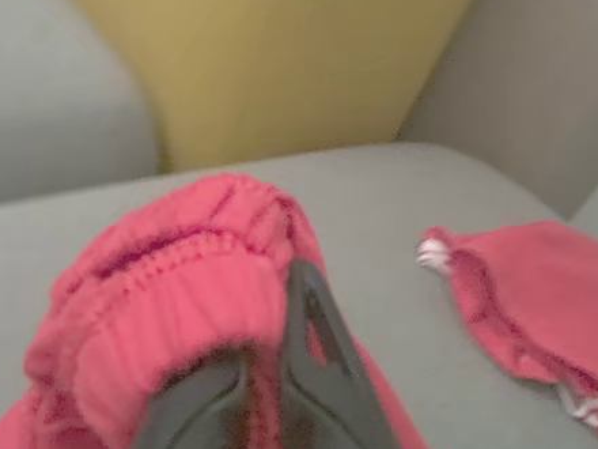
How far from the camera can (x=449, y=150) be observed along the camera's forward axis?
77.2 centimetres

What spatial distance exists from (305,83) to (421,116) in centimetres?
25.3

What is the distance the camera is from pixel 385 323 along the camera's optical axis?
0.45m

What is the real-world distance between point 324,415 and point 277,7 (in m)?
0.56

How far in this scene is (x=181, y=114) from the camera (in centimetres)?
68.6

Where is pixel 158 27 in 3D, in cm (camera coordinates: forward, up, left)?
(68.5, 20.5, 14.7)

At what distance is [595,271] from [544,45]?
316mm

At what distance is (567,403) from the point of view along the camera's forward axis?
1.473ft

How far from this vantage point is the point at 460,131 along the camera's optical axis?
2.719ft

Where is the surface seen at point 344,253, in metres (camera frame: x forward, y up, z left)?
(0.499, -0.022, -0.033)

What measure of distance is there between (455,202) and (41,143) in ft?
1.26

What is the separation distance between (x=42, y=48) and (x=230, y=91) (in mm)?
189

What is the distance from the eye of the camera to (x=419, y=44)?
28.61 inches

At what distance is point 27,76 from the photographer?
0.59m

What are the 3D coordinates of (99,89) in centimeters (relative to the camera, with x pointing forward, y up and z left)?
(64.2, 13.3, 19.6)

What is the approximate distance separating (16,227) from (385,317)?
0.823 feet

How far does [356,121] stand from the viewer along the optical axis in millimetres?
759

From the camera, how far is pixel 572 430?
0.44m
